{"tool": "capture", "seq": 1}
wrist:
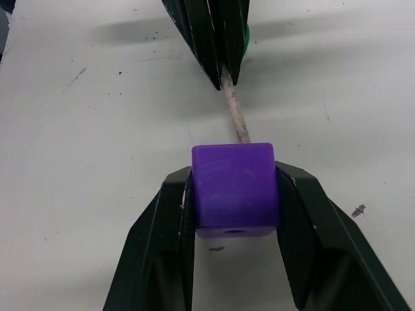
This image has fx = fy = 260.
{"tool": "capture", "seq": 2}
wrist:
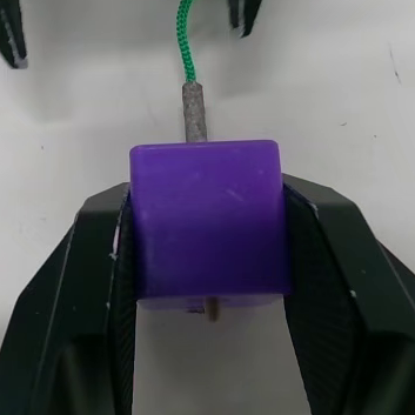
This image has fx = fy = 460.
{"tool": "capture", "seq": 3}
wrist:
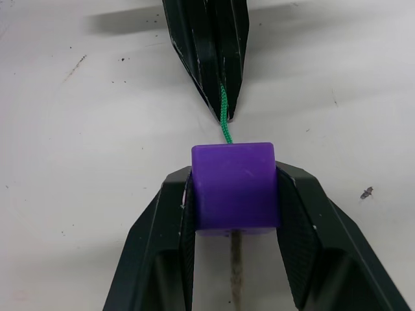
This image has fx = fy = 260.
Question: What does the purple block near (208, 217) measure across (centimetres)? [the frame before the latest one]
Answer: The estimated width of the purple block near (208, 217) is 2.6cm.

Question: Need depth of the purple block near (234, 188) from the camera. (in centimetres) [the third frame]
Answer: From the lens, the purple block near (234, 188) is about 8.0cm away.

